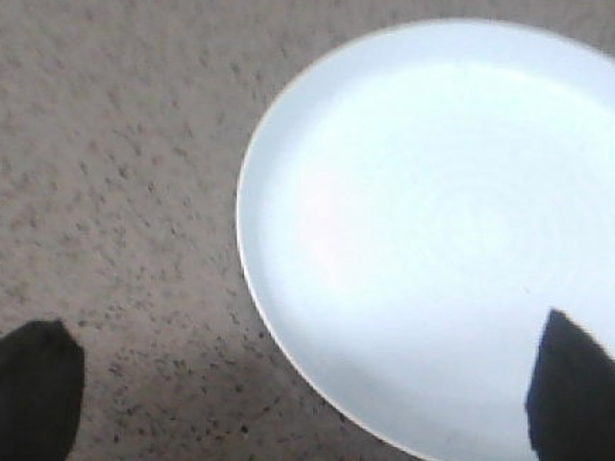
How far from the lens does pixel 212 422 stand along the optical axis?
0.227m

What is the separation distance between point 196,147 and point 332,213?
0.201 ft

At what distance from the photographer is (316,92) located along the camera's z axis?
272 mm

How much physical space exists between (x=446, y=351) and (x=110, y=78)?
175 mm

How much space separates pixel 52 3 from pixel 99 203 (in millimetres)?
107

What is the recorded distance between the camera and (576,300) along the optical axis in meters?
0.250

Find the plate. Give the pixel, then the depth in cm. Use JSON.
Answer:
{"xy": [492, 227], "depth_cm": 26.3}

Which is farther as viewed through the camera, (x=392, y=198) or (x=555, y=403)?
(x=392, y=198)

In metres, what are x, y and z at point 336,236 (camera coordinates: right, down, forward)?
(0.011, 0.002, 0.260)

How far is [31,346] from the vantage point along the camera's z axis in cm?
9.4

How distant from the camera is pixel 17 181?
0.868ft

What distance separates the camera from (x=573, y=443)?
9.9cm

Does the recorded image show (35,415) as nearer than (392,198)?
Yes

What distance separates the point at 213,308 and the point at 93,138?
8.7cm

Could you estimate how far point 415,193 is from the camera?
26.9 cm

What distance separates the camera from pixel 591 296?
0.824 feet

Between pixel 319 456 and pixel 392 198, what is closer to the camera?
pixel 319 456

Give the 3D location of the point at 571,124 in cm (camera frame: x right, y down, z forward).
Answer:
(10.9, -4.4, 28.6)
